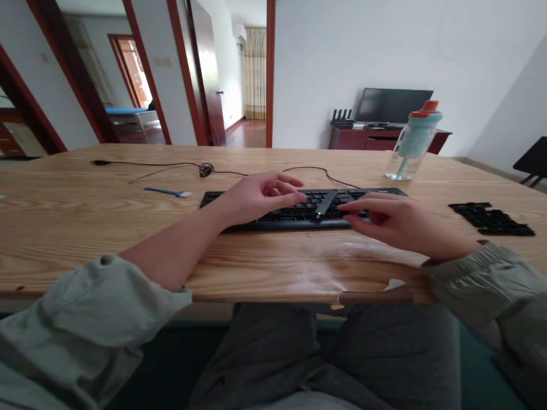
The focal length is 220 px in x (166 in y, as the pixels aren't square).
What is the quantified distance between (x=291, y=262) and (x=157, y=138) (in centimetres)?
591.4

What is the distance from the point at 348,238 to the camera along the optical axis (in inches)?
13.92

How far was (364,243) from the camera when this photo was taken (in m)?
0.343

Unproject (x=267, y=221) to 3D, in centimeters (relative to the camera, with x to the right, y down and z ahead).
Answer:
(-0.9, 3.7, 37.9)

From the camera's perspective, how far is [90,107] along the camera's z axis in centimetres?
225.3

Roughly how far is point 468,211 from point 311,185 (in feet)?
1.065

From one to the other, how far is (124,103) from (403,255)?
24.728 feet

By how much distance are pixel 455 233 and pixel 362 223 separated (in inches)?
3.84

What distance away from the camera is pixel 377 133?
90.91 inches

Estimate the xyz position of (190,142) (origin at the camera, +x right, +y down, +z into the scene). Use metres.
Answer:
(-0.948, -0.944, 2.558)

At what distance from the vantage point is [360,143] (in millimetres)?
2290

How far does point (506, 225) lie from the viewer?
15.36 inches

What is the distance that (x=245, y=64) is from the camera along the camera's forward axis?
4.748m

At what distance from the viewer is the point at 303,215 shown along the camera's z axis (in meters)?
0.390

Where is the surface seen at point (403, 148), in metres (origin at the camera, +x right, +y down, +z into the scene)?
(0.327, -0.186, 0.546)

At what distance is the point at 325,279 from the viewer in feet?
0.927

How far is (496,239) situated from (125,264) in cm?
51.5
